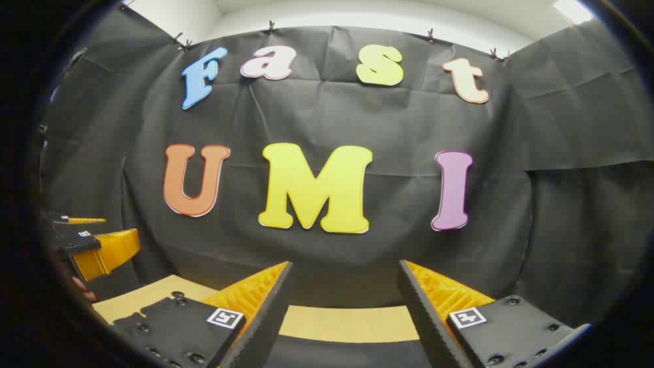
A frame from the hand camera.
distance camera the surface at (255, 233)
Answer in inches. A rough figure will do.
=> 27 inches
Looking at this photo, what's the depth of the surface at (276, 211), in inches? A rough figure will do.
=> 28 inches
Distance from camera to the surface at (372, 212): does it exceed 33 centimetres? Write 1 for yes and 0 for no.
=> 1
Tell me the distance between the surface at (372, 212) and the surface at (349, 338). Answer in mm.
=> 472 millimetres
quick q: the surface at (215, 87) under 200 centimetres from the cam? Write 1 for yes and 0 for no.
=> 1
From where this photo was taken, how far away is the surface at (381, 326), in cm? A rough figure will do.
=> 50 centimetres
